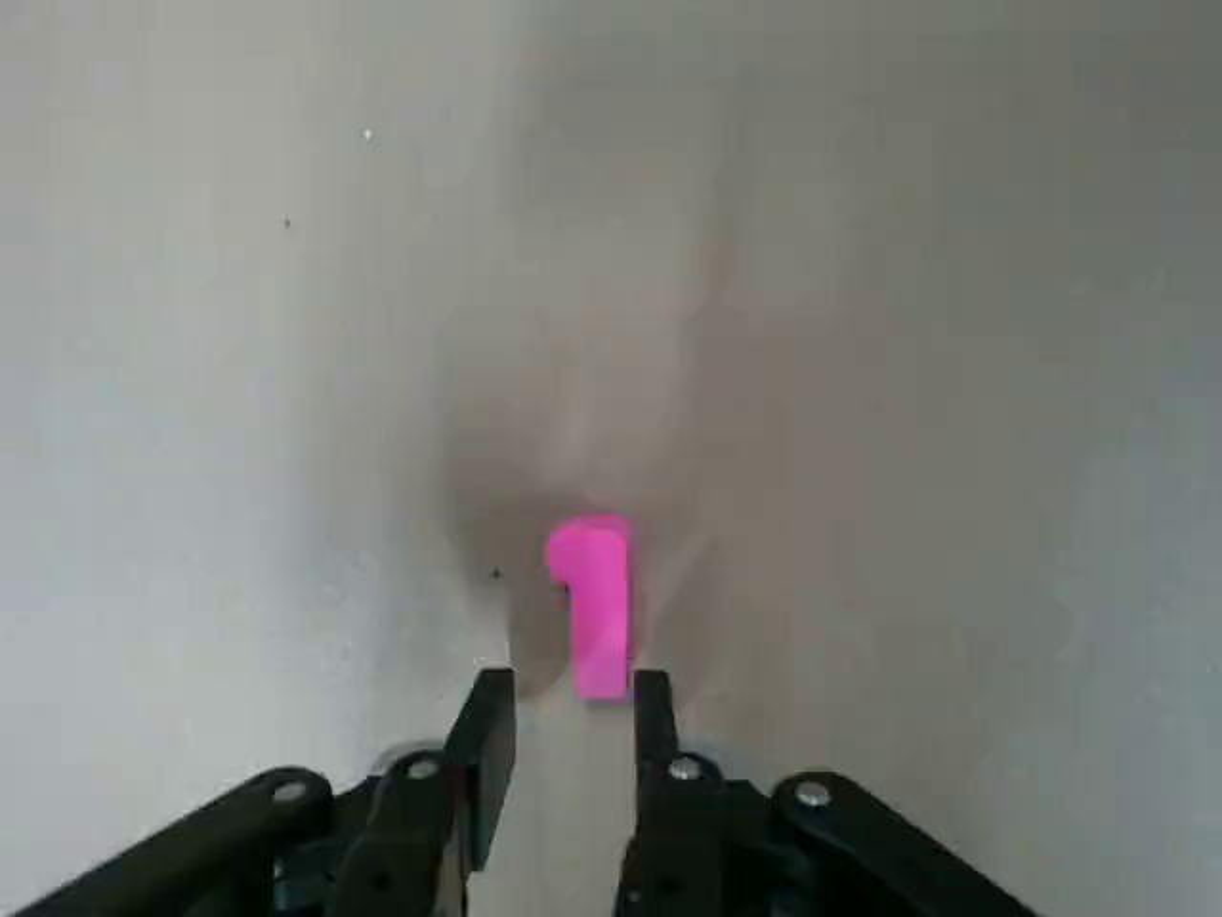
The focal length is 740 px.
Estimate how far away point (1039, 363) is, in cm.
14.8
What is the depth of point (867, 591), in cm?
16.1
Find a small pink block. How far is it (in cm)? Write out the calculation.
Pixel: (587, 545)
Edges: (588, 516), (588, 698)
Size in the image = 698 - 516 = 182 px
Real size: about 4.0 cm
Distance from the camera = focal length * real size / size in the image = 740 * 4.0 / 182 = 16.3 cm
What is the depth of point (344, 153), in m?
0.149
